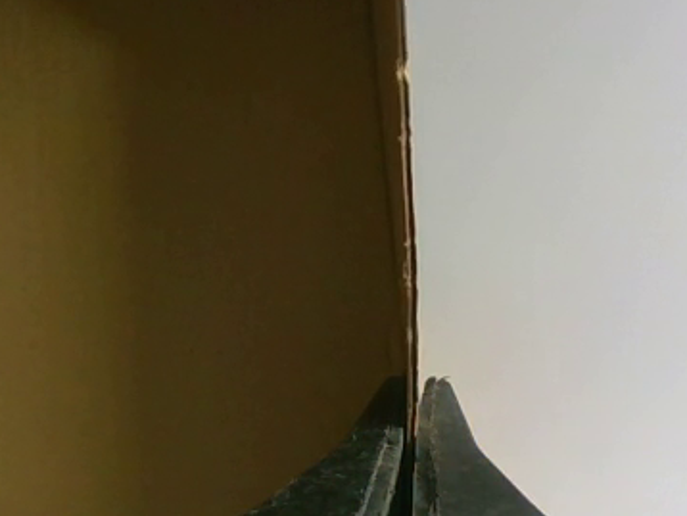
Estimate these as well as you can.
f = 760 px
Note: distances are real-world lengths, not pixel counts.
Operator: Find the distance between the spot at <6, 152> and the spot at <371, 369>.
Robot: about 11.8 cm
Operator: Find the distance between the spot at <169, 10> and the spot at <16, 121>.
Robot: about 5.2 cm
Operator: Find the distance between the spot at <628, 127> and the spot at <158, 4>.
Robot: about 49.5 cm
